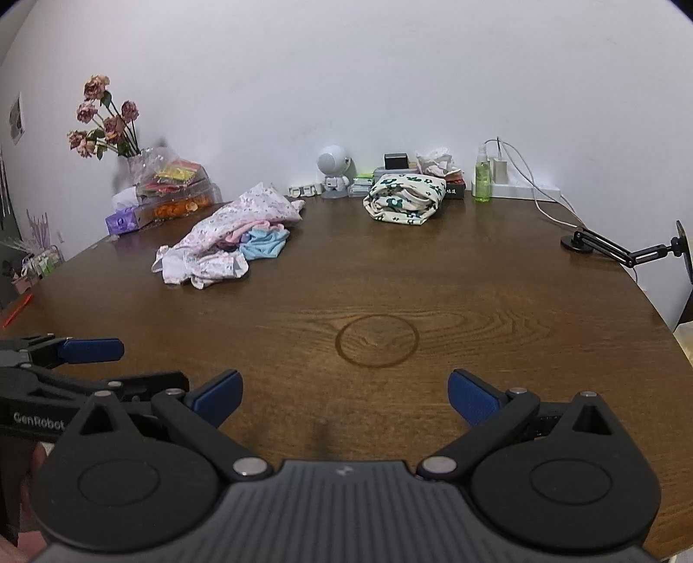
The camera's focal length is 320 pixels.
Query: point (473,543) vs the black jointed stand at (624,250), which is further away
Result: the black jointed stand at (624,250)
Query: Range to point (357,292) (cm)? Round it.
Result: approximately 37 centimetres
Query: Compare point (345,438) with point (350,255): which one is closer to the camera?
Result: point (345,438)
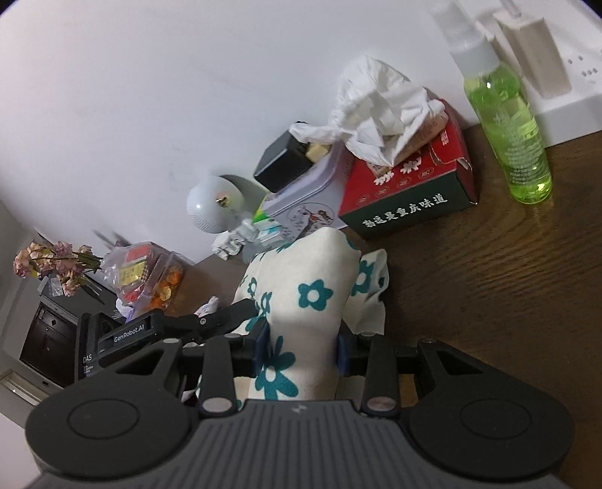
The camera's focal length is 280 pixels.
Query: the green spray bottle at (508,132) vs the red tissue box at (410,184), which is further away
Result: the red tissue box
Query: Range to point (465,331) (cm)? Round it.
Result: approximately 13 centimetres
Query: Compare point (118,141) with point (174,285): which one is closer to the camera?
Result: point (118,141)
